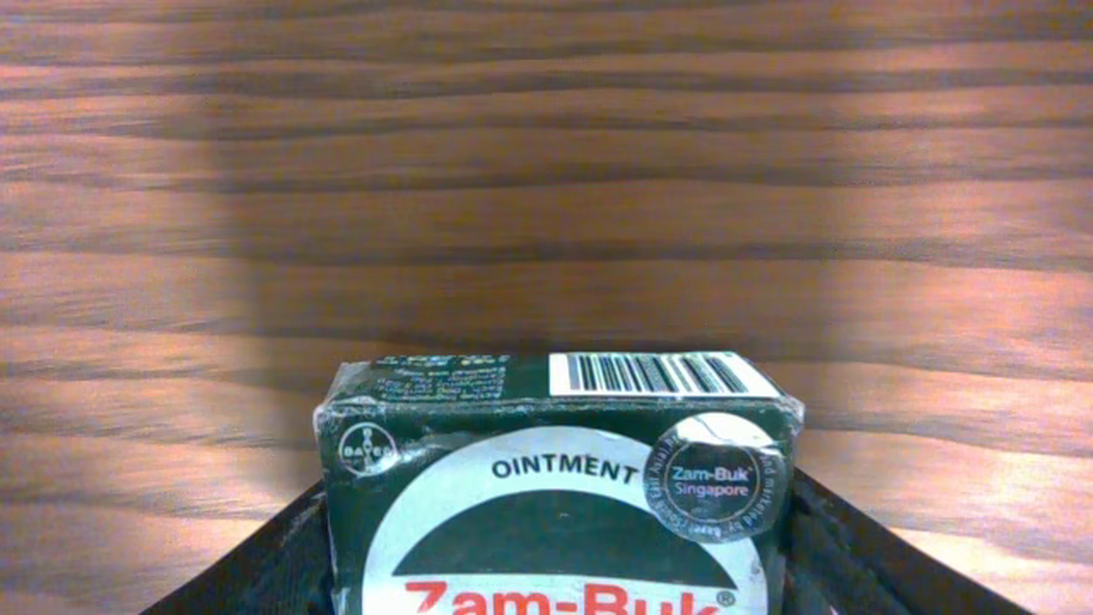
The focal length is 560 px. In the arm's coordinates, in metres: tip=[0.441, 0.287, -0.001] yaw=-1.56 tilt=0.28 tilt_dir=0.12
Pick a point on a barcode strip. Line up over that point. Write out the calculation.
Barcode strip: at (689, 374)
Spot straight below the gripper: (540, 508)
Gap right in the image ≈ 0.020 m
Gap up in the image ≈ 0.028 m
Image right, in the arm's axes = (cos(yaw), sin(yaw)) = (cos(-1.56), sin(-1.56)) = (0.011, -1.000)
Image up, in the arm's axes = (-sin(yaw), cos(yaw)) = (1.000, 0.011)
Move = gap right × image right + gap up × image up = 0.020 × (0.011, -1.000) + 0.028 × (1.000, 0.011) = (0.028, -0.020) m
Goal = tip + move = (0.441, 0.287) + (0.028, -0.020) = (0.469, 0.267) m
Length of the move = √(0.028² + (-0.020)²) = 0.034 m
Already lined up (within 0.02 m)? 0.034 ≥ 0.02, so no
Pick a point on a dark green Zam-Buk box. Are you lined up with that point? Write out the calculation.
Dark green Zam-Buk box: at (559, 484)
Spot straight below the gripper: (540, 508)
Gap right in the image ≈ 0.002 m
Gap up in the image ≈ 0.017 m
Image right, in the arm's axes = (cos(yaw), sin(yaw)) = (cos(-1.56), sin(-1.56)) = (0.011, -1.000)
Image up, in the arm's axes = (-sin(yaw), cos(yaw)) = (1.000, 0.011)
Move = gap right × image right + gap up × image up = 0.002 × (0.011, -1.000) + 0.017 × (1.000, 0.011) = (0.017, -0.002) m
Goal = tip + move = (0.441, 0.287) + (0.017, -0.002) = (0.458, 0.285) m
Length of the move = √(0.017² + (-0.002)²) = 0.017 m
Lined up (within 0.02 m)? 0.017 < 0.02, so yes
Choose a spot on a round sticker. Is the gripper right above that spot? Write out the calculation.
Round sticker: at (714, 484)
Spot straight below the gripper: (540, 508)
Gap right in the image ≈ 0.022 m
Gap up in the image ≈ 0.018 m
Image right, in the arm's axes = (cos(yaw), sin(yaw)) = (cos(-1.56), sin(-1.56)) = (0.011, -1.000)
Image up, in the arm's axes = (-sin(yaw), cos(yaw)) = (1.000, 0.011)
Move = gap right × image right + gap up × image up = 0.022 × (0.011, -1.000) + 0.018 × (1.000, 0.011) = (0.018, -0.022) m
Goal = tip + move = (0.441, 0.287) + (0.018, -0.022) = (0.459, 0.265) m
Length of the move = √(0.018² + (-0.022)²) = 0.028 m
Lined up (within 0.02 m)? 0.028 ≥ 0.02, so no
